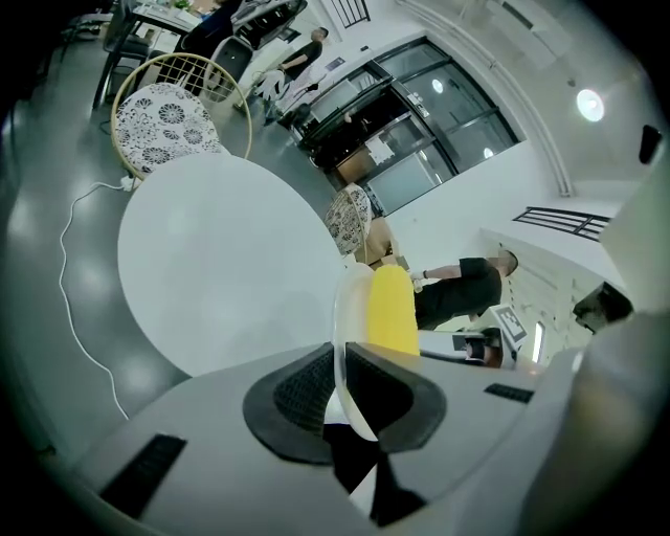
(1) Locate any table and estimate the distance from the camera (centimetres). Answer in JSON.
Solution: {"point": [220, 267], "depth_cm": 18.7}
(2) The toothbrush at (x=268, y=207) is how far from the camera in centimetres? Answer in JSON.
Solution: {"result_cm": null}
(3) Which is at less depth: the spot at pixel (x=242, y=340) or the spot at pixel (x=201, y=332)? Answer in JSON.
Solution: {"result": "spot at pixel (x=201, y=332)"}
